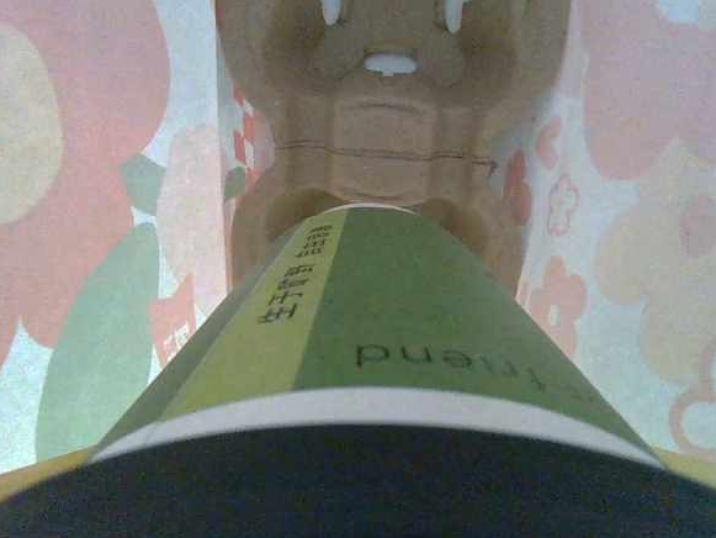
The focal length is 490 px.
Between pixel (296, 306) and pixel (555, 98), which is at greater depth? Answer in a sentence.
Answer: Measured from the camera, the farther of pixel (296, 306) and pixel (555, 98) is pixel (555, 98).
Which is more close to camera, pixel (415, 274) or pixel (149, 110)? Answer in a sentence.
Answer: Weighing pixel (415, 274) against pixel (149, 110) for camera distance, the nearer is pixel (415, 274).
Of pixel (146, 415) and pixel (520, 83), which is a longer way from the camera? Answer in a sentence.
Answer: Between pixel (146, 415) and pixel (520, 83), the one lying at greater depth is pixel (520, 83).
